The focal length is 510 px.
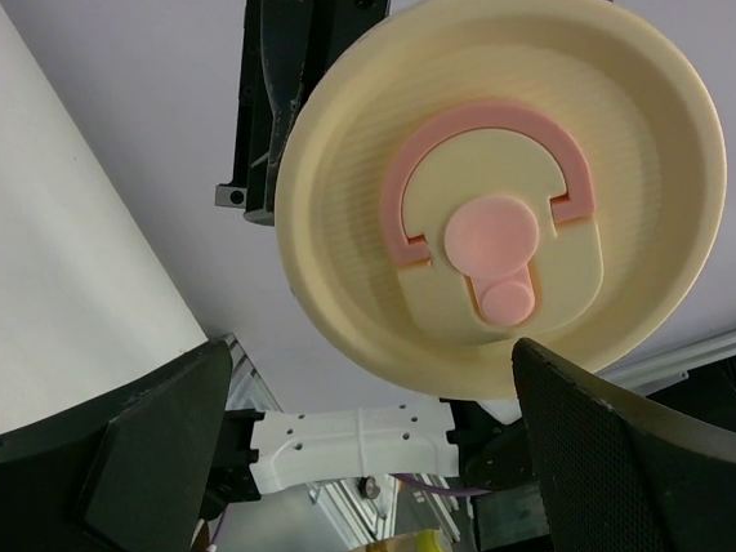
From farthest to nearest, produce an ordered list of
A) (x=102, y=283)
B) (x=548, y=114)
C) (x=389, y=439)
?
(x=102, y=283)
(x=389, y=439)
(x=548, y=114)

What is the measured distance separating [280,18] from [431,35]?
11.2 cm

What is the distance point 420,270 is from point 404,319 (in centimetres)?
1.9

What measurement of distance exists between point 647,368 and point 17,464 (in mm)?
851

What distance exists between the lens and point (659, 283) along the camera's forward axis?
0.446 feet

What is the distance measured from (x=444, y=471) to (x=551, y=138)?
1.302 feet

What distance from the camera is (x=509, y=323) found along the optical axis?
5.44 inches

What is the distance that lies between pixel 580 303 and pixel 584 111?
51 mm

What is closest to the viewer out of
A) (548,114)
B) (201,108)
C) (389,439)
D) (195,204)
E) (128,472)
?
(128,472)

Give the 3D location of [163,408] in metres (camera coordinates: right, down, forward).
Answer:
(-0.042, 0.027, 0.102)

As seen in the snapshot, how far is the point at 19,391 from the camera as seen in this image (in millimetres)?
446

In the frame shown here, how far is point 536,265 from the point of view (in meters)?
0.134

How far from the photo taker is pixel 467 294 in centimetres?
13.9

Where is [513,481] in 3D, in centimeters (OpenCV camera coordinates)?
(13.0, 18.3, 44.4)

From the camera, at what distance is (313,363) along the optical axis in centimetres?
82.5

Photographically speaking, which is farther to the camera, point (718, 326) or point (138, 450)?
point (718, 326)

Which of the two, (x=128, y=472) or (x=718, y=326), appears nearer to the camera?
(x=128, y=472)

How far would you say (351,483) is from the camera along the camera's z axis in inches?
38.70

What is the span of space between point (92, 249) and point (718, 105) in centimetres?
78.8

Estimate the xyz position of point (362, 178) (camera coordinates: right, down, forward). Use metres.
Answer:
(-0.001, -0.025, 0.131)

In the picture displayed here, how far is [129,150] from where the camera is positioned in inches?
28.53

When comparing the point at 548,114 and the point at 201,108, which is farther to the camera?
the point at 201,108

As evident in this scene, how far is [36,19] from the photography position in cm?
67.3
